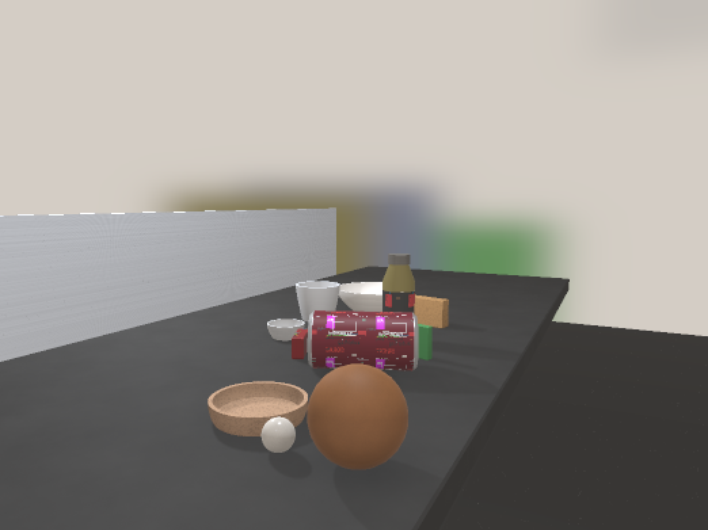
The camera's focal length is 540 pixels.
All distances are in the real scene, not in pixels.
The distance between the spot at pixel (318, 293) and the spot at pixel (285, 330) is 12.4 cm.
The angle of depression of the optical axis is 7 degrees.
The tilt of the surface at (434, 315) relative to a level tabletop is 90 degrees.
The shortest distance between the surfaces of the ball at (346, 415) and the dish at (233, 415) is 4.1 cm.
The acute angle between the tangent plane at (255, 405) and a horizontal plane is 0 degrees.
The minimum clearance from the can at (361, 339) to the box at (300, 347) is 1.1 cm.
